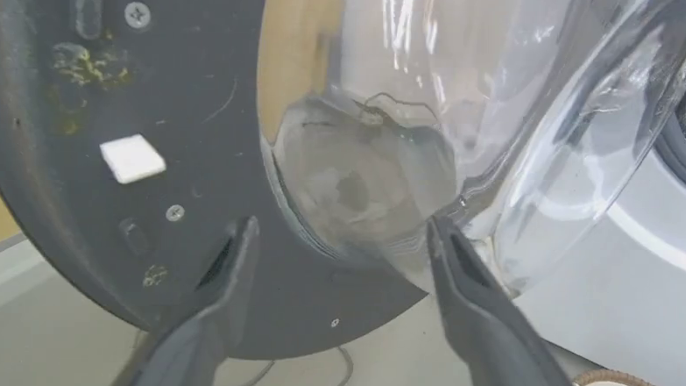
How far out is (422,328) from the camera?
2.236ft

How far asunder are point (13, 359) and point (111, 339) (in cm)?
14.5

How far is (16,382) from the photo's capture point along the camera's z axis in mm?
595

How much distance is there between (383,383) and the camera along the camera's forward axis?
606mm

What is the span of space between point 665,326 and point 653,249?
0.119 m

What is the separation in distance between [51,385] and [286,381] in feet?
1.092

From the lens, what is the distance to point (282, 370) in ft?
2.015

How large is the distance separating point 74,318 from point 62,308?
0.133 feet

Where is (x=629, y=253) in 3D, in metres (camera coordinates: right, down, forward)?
(0.349, 0.074, 0.505)

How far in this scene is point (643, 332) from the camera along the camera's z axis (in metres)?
0.543

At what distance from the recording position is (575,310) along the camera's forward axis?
585mm

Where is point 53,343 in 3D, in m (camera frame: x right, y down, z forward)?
(-0.455, 0.235, 0.653)

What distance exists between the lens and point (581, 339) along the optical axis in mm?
602

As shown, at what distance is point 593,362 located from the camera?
0.617 meters

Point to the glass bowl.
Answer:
[450,74]
